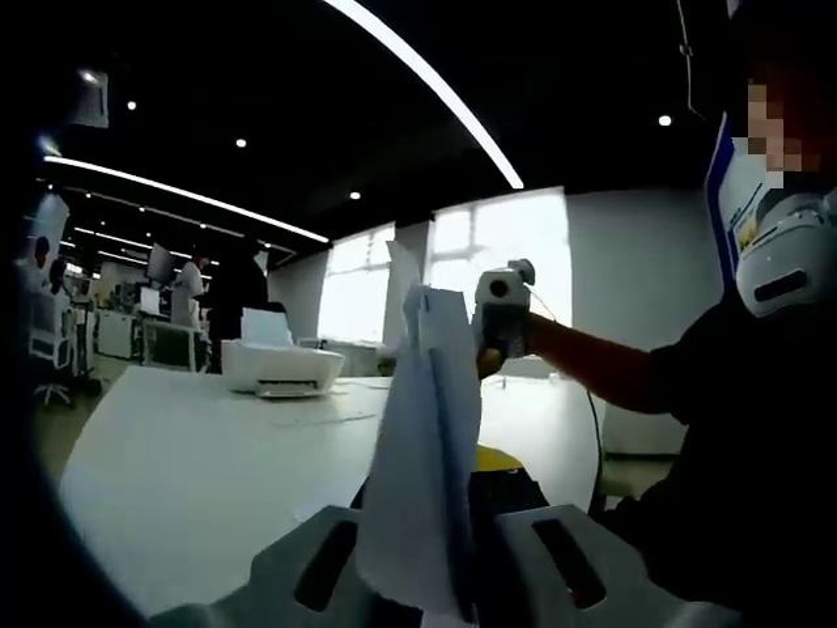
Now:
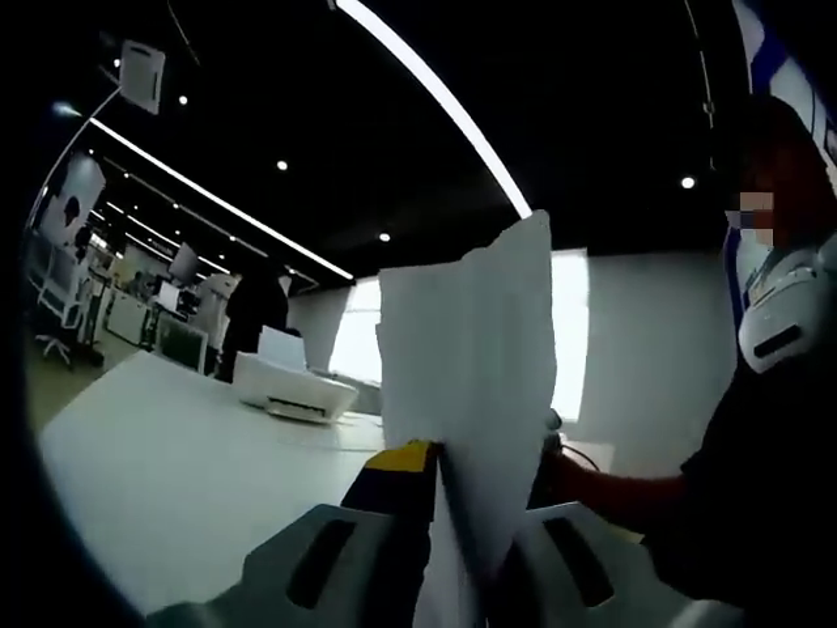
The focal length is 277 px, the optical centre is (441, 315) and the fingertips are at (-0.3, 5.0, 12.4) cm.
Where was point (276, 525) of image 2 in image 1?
[282, 516]
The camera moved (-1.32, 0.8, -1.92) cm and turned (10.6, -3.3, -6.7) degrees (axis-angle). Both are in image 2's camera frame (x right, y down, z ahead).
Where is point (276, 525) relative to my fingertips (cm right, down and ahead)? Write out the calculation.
In image 1: (282, 516)
Lens distortion: too large to triangulate
Estimated depth ≈ 19.0 cm
Right of the camera ≈ -17.7 cm
Down from the camera ≈ 22.5 cm
Offset = (right, down, depth) − fingertips = (-17.7, 22.5, 19.0) − (-0.3, 5.0, 12.4) = (-17.4, 17.5, 6.6) cm
Would the fingertips close on that exact spot? no
